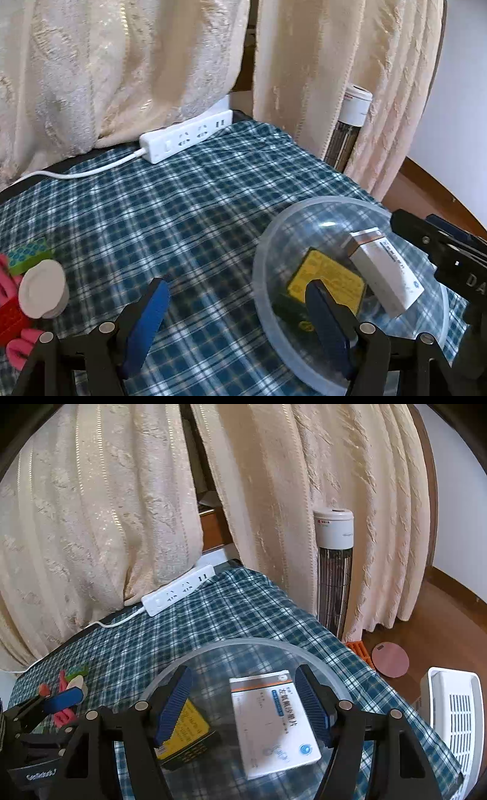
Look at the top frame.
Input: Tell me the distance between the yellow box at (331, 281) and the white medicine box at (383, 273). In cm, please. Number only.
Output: 6.7
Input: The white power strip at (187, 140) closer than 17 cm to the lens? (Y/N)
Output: N
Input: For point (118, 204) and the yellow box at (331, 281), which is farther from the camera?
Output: point (118, 204)
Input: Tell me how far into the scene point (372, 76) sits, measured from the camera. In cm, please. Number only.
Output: 61.1
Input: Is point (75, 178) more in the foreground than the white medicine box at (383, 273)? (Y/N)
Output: N
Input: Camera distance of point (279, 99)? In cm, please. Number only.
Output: 51.6
